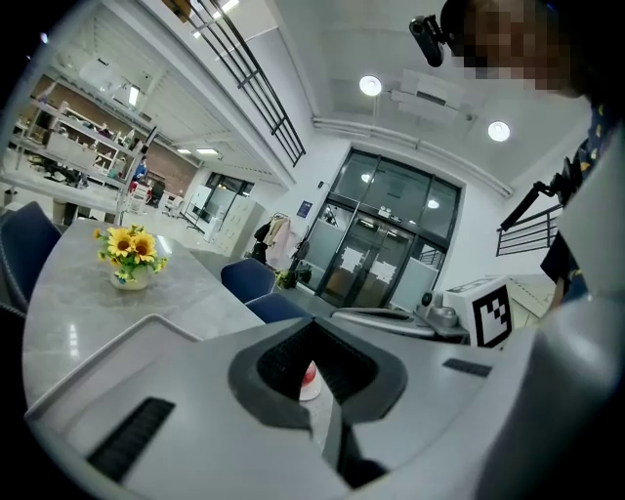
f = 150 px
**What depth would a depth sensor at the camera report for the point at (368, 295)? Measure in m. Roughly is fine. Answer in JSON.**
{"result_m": 3.3}

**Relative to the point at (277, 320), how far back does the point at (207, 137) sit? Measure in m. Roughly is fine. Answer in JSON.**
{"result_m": 2.2}

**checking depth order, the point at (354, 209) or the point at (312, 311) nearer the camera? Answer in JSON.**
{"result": "point at (312, 311)"}

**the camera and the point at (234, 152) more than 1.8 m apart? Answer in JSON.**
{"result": true}

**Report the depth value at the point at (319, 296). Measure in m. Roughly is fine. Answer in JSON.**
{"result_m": 3.6}

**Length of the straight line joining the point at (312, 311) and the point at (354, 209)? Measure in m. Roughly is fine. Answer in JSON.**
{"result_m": 2.7}

